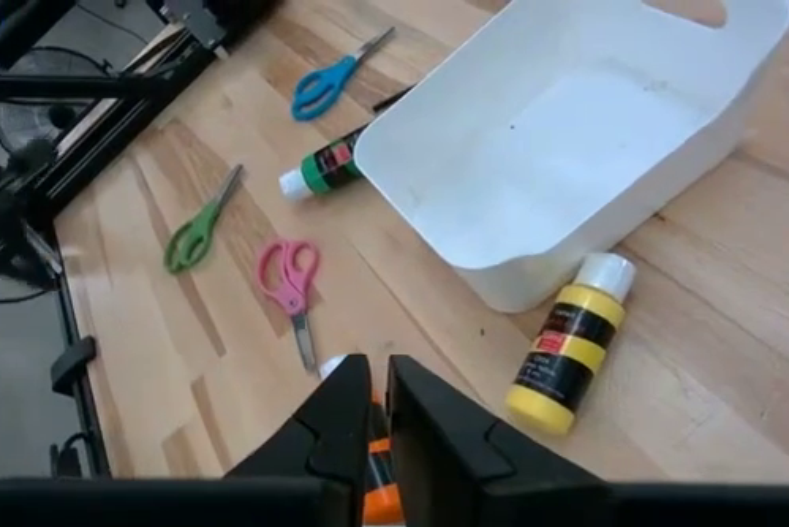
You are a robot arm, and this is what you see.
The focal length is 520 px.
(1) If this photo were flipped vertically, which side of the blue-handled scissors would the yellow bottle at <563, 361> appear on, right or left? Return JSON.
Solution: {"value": "right"}
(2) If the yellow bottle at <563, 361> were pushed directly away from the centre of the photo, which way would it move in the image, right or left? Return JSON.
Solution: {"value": "right"}
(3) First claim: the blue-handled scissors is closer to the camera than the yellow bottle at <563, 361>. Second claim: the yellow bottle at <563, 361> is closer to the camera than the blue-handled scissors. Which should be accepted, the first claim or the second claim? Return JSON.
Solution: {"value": "the second claim"}
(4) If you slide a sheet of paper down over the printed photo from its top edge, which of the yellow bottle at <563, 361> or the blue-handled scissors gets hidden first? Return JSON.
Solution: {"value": "the blue-handled scissors"}
